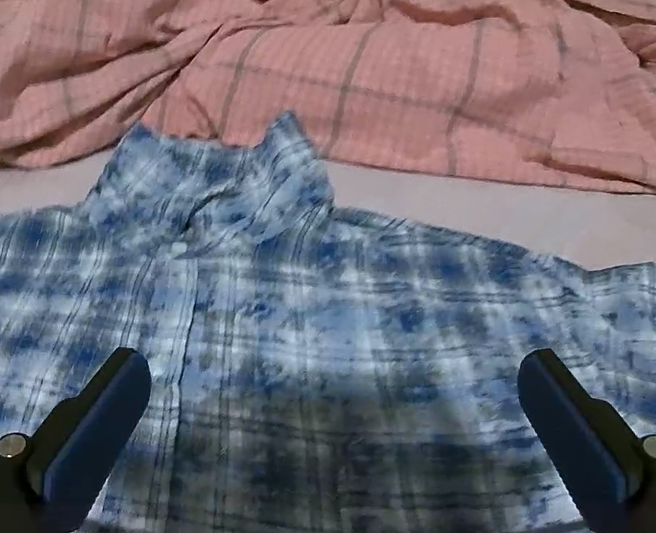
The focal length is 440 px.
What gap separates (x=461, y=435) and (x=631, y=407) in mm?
104

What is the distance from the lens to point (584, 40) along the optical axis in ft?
1.259

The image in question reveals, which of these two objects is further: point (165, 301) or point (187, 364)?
point (165, 301)

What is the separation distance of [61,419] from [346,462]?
0.143 m

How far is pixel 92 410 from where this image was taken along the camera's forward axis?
0.079 metres

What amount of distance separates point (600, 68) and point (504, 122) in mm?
158

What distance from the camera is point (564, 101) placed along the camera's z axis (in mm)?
382

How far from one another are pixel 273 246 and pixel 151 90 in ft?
0.788

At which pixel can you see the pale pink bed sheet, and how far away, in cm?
(587, 206), 35.9 cm

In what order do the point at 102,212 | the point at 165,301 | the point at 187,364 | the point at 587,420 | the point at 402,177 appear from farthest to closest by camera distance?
the point at 402,177
the point at 102,212
the point at 165,301
the point at 187,364
the point at 587,420

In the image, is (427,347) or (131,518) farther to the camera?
(427,347)

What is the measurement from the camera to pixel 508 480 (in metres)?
0.179

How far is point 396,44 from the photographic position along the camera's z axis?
380mm

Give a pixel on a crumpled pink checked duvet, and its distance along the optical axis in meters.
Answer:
(300, 61), 0.392 meters

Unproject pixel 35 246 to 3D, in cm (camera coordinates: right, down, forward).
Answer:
(-21.8, -1.0, 28.1)

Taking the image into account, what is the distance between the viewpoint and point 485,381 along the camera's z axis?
22.3 centimetres

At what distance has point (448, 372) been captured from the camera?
0.749ft

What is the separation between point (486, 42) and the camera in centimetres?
36.8

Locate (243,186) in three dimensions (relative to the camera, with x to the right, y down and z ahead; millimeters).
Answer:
(-65, -61, 336)
